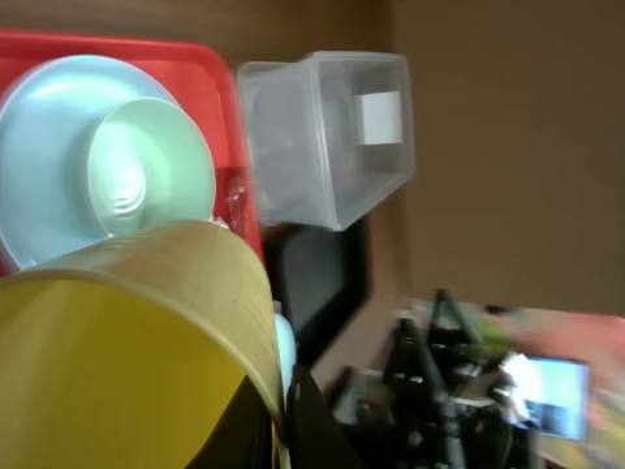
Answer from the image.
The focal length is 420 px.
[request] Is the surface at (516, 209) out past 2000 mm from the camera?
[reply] No.
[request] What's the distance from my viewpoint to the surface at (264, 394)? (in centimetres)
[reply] 7.4 cm.
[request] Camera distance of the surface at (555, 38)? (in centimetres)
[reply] 77.6 cm.
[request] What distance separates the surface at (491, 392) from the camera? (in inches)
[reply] 17.8 in.
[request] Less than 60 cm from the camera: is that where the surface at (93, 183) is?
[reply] Yes.
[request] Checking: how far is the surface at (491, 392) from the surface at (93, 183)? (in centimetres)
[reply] 43.2 cm.
